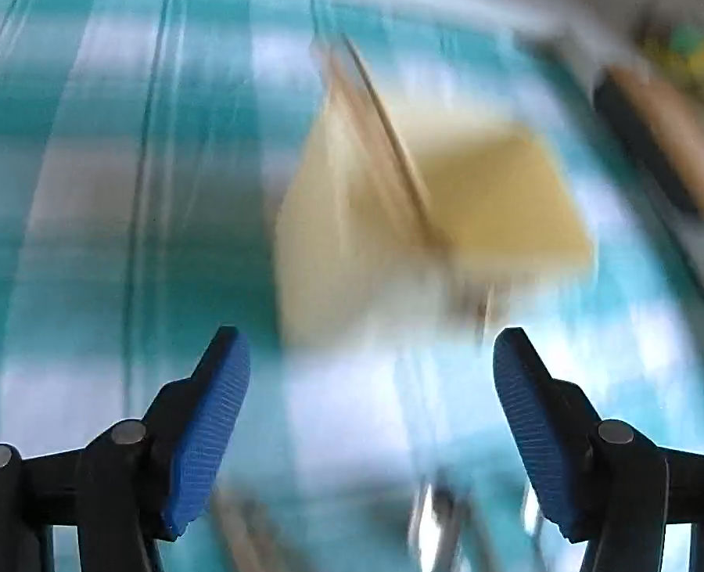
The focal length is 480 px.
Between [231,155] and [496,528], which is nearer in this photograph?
[496,528]

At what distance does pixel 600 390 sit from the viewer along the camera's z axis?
37.8cm

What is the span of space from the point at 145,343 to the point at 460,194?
237mm

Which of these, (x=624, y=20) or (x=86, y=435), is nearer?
(x=86, y=435)

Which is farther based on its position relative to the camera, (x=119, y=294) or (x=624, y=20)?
(x=624, y=20)

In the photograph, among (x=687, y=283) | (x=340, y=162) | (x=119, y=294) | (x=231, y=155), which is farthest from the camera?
(x=687, y=283)

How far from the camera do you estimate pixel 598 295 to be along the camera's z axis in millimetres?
433

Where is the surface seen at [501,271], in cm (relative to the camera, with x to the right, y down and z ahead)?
(7.2, -0.6, 22.4)

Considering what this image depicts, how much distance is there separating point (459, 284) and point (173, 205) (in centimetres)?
21.3

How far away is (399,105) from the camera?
0.274m

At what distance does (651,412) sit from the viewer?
0.384m

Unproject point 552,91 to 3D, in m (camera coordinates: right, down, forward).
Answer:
(0.288, -0.270, 0.607)

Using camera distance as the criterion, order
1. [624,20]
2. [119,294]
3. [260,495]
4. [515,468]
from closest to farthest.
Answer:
[260,495]
[119,294]
[515,468]
[624,20]

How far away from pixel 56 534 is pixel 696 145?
81.8cm

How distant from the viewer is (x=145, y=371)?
267mm

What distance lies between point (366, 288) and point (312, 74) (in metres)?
0.309

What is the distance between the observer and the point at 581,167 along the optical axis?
0.535 m

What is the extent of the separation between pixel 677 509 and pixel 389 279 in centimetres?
15.8

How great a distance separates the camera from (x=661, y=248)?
51.6 cm

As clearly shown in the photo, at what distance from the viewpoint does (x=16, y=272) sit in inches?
10.20

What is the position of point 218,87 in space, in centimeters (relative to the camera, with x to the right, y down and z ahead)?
(-12.1, -17.4, 39.4)

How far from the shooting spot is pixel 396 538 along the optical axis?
269mm

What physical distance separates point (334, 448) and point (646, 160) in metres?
0.551
